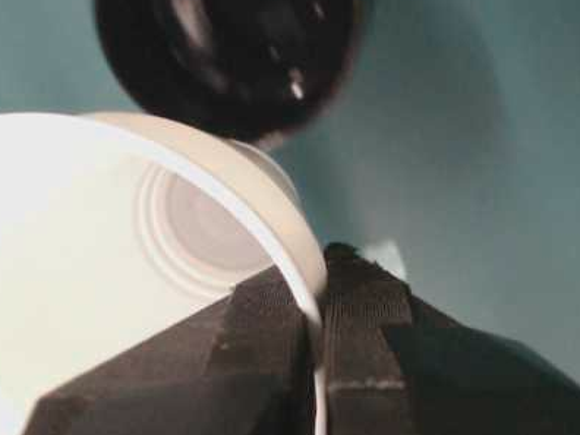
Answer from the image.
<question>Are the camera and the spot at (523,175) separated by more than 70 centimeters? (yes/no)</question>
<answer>no</answer>
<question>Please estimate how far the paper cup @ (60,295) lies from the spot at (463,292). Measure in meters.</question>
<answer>Approximately 0.206 meters.</answer>
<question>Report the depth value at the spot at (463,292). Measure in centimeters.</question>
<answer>The depth is 33.5 centimeters.</answer>
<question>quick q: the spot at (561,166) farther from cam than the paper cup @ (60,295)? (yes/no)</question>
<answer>yes</answer>
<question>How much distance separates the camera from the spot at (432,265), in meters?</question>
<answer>The camera is 0.333 meters from the spot at (432,265).</answer>
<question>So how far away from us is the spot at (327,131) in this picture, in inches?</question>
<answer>Maybe 12.7 inches.</answer>
